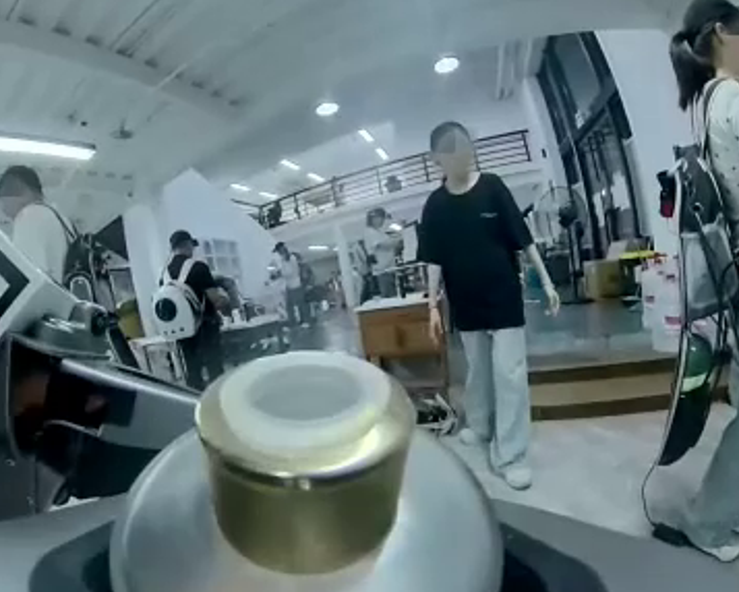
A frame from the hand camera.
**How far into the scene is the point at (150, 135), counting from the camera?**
about 258.4 cm

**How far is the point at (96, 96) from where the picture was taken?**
about 174.9 cm

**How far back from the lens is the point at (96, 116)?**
about 196.7 cm

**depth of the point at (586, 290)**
about 379.9 cm

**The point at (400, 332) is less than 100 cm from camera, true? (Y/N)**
N

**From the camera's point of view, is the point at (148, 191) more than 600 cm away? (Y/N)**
N

